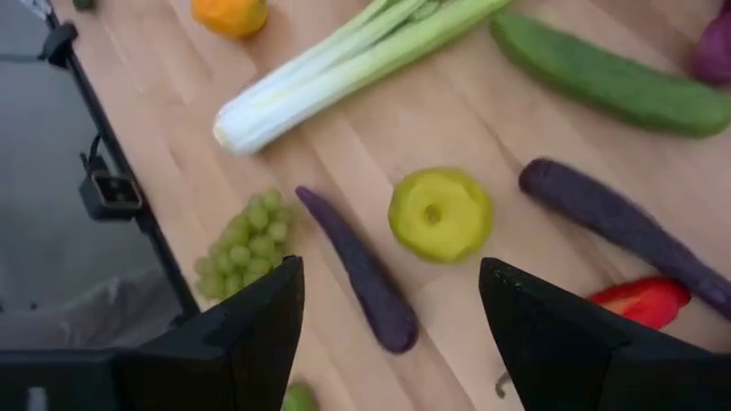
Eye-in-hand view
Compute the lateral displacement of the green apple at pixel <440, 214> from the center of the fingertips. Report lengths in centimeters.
Just about 4.2 cm right.
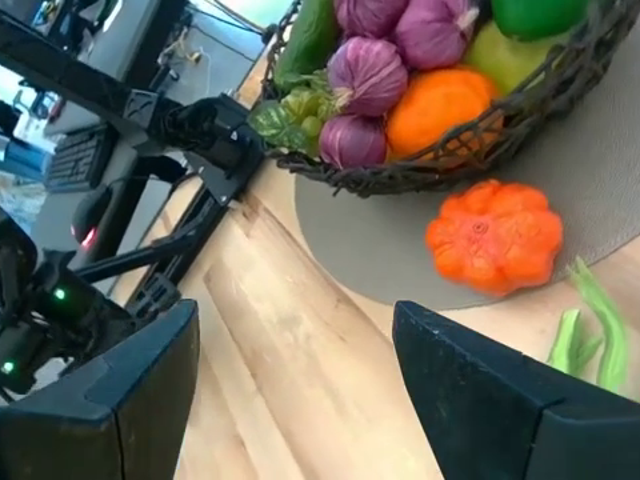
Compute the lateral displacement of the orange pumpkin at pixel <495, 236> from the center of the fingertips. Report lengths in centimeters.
Just about 13.5 cm right.
